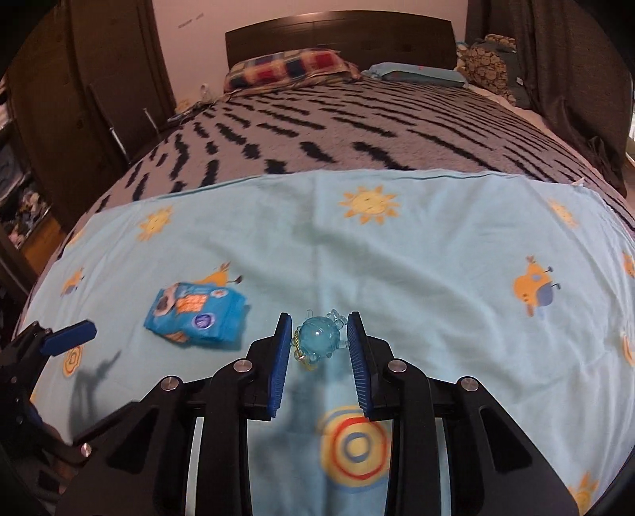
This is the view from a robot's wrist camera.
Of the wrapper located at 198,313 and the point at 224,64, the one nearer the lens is the wrapper located at 198,313.
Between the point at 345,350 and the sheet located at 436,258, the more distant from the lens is the sheet located at 436,258.
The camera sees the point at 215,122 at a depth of 0.72 m.
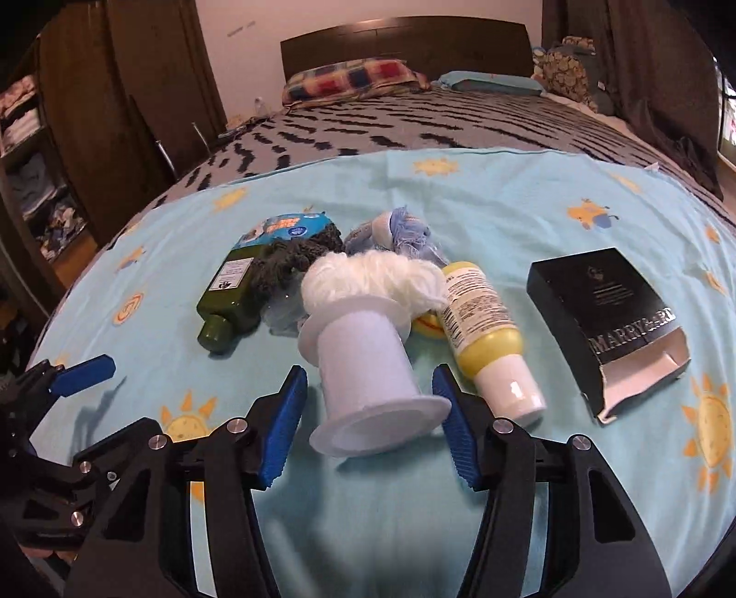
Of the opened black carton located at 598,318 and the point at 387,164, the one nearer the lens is the opened black carton located at 598,318.
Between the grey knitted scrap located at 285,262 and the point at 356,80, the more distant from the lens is the point at 356,80.
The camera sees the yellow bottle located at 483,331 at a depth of 0.11 m.
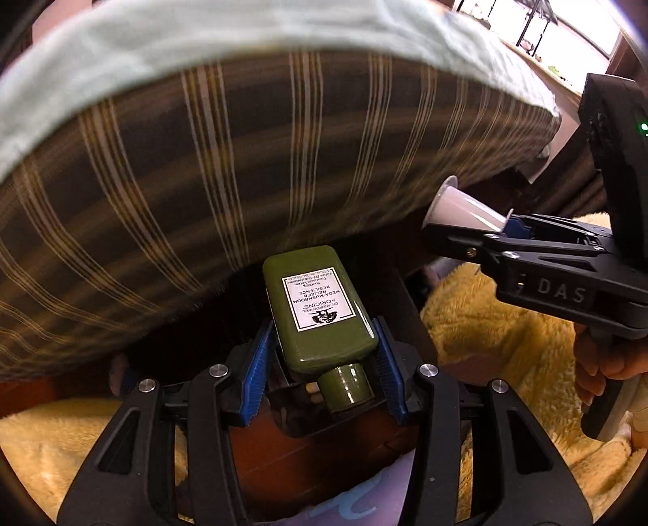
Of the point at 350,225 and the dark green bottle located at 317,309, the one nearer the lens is the dark green bottle located at 317,309.
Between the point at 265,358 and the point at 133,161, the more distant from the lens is the point at 265,358.
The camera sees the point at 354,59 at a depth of 0.08 m.
